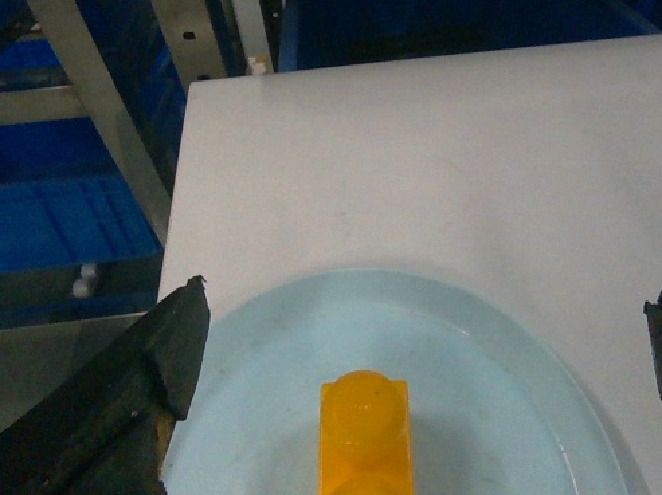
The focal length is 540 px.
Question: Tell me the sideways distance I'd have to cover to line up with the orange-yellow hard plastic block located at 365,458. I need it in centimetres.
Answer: left: 1.3

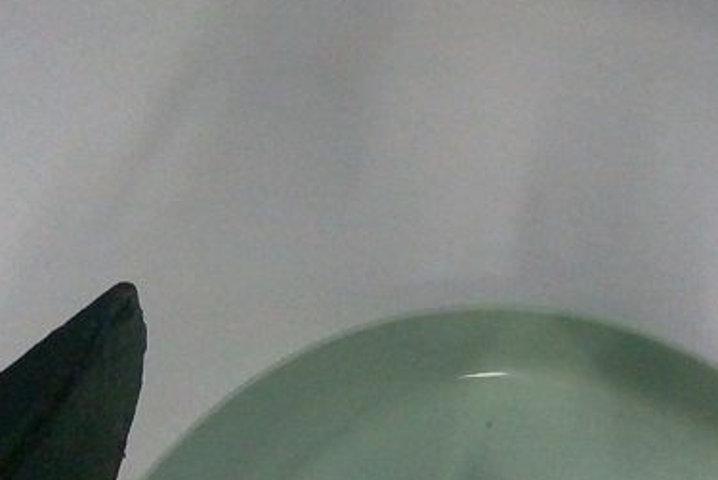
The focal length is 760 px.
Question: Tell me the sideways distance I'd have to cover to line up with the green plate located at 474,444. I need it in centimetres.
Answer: right: 1.0

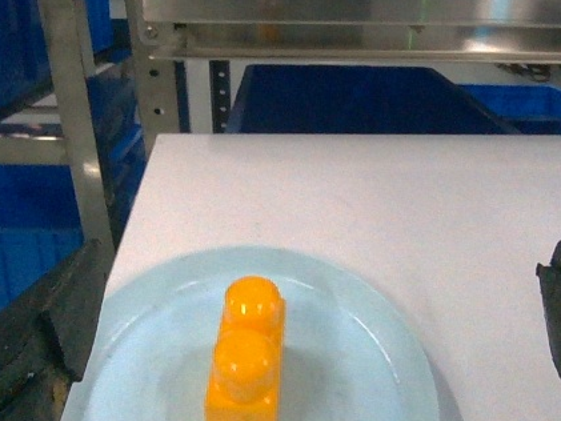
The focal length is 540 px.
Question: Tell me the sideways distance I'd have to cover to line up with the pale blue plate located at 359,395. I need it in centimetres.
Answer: right: 3.4

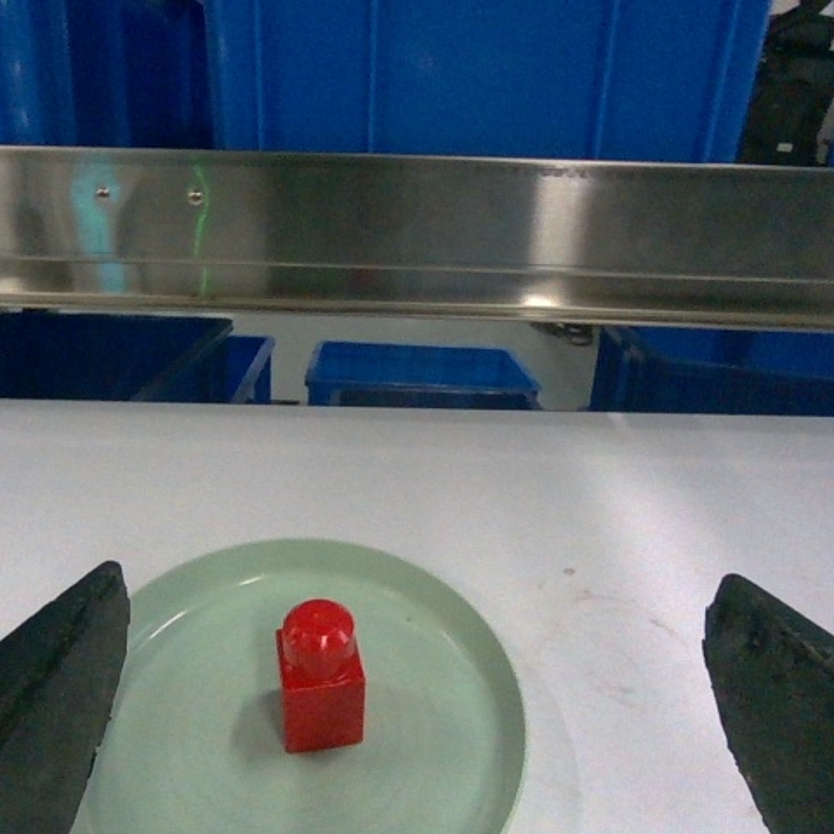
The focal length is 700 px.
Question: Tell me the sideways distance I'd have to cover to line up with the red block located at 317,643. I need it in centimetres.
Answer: left: 2.2

